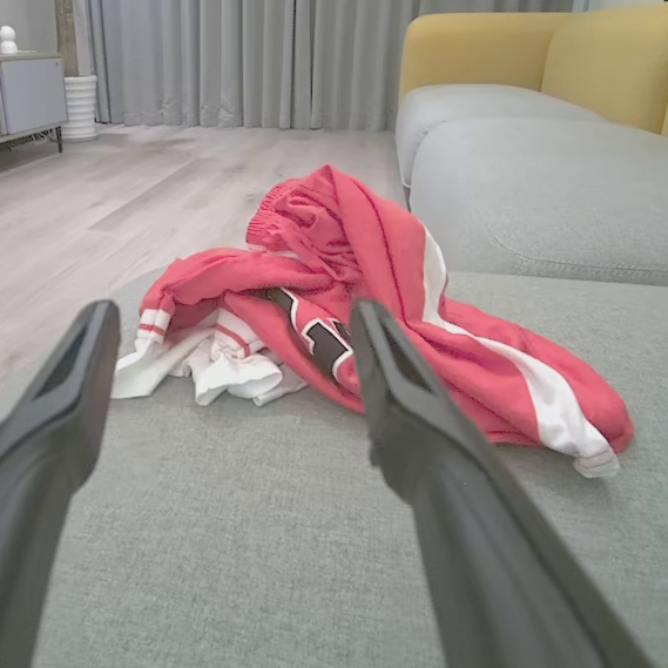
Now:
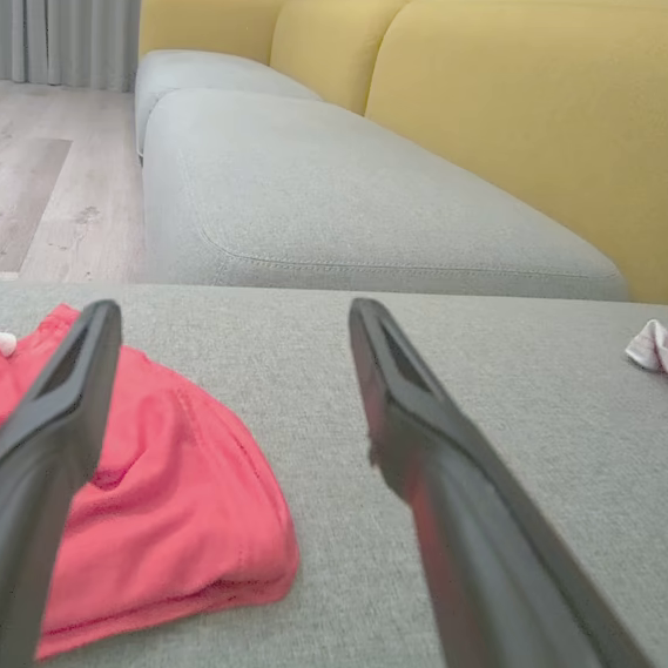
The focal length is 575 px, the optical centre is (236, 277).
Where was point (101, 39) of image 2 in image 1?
[361, 83]
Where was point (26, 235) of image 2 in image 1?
hidden
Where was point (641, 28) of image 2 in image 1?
out of view
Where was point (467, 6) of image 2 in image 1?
out of view
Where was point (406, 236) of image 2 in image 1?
out of view
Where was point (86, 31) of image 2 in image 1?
[347, 77]
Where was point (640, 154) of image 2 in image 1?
out of view
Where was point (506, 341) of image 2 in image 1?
out of view
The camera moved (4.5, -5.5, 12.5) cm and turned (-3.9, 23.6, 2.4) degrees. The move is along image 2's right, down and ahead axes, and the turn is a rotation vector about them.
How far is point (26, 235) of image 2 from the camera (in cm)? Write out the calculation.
In image 1: hidden, so can't triangulate
Estimated depth ≈ 139.2 cm
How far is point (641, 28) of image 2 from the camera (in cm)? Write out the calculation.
In image 1: out of view, so can't triangulate
Estimated depth ≈ 78.0 cm
